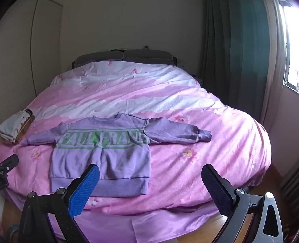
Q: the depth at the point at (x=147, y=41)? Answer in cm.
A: Its depth is about 203cm.
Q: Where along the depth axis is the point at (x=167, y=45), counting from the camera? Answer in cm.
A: Its depth is about 212cm.
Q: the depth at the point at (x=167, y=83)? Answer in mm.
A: 873mm, roughly.
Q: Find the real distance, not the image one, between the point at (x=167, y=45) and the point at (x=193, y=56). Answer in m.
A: About 0.61m apart.
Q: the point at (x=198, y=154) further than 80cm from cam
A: no
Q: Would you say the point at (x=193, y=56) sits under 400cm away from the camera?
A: yes
